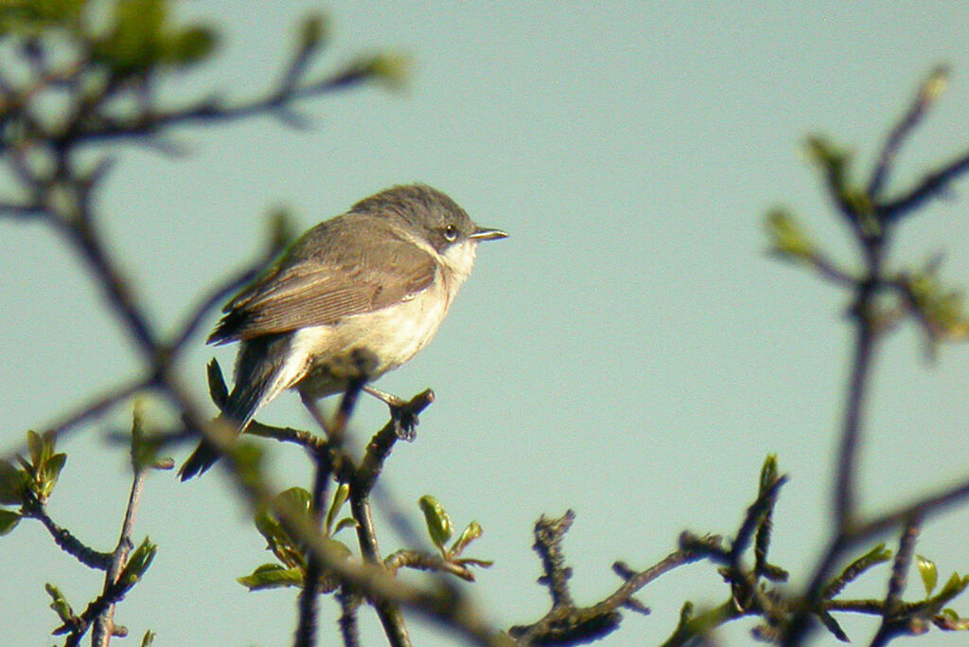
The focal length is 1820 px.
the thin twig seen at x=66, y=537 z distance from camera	56 cm.
